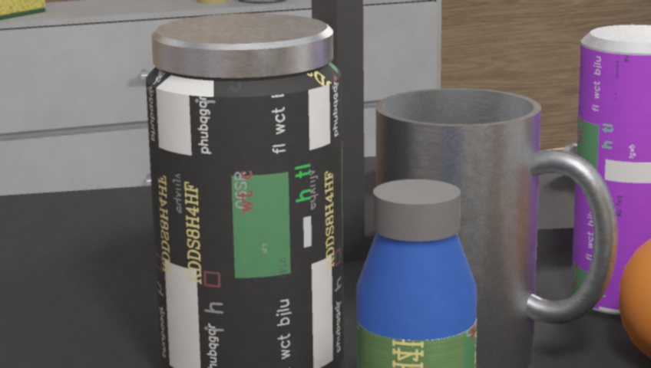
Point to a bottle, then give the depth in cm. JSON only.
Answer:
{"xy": [416, 281], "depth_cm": 47.2}

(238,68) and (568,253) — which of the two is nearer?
(238,68)

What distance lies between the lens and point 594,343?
0.64 metres

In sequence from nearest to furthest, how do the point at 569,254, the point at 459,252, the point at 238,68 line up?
the point at 459,252 → the point at 238,68 → the point at 569,254

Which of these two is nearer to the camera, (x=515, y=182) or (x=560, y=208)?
(x=515, y=182)

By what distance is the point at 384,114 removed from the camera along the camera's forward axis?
590 mm

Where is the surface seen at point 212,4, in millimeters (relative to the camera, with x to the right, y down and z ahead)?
(-172, -272, 2127)

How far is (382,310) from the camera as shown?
0.48m

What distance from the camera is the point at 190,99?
551 millimetres

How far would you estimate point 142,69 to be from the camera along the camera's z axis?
2.07 meters

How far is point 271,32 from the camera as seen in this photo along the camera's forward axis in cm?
56.7

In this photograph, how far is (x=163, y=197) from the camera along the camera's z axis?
0.57 m

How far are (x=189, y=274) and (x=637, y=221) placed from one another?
215mm

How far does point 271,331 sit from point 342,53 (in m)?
0.20

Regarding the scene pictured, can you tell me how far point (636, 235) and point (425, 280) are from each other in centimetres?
21.1

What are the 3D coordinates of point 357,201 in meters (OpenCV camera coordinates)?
(0.017, 0.009, 0.743)

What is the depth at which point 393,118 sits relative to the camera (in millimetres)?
583

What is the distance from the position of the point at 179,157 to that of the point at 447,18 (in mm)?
2647
